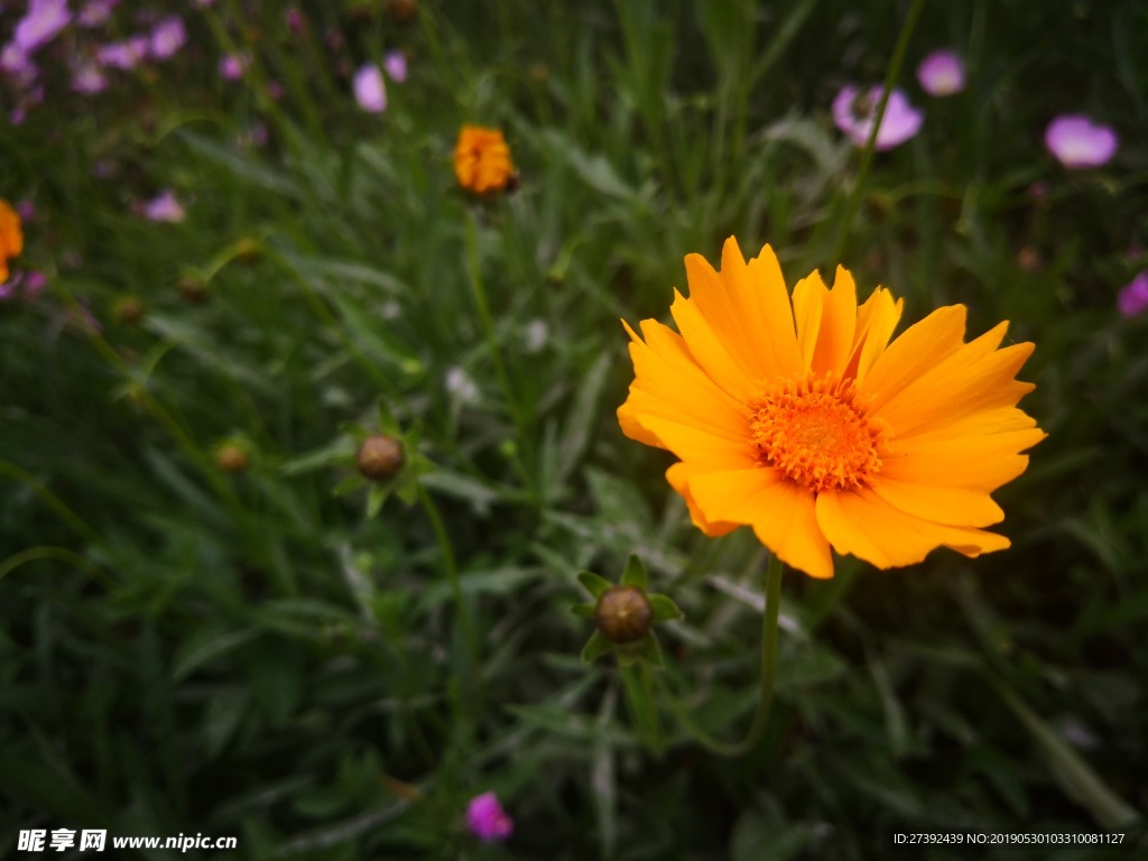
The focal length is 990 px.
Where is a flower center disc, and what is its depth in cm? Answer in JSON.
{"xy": [816, 434], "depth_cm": 12.5}
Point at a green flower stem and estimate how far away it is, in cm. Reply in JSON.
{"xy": [493, 348], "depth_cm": 18.0}
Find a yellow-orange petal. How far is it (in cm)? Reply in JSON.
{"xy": [892, 530], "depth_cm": 11.4}
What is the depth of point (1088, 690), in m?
0.208
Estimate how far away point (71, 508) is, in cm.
26.5
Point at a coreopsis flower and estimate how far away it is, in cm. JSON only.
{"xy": [827, 417], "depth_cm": 12.6}
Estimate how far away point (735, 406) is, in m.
0.128
